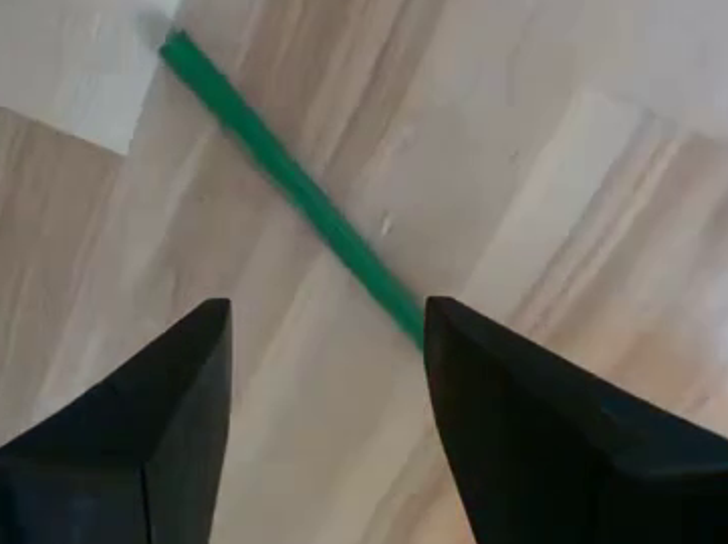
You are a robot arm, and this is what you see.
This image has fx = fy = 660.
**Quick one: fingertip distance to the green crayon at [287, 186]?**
Around 5.3 centimetres to the green crayon at [287, 186].

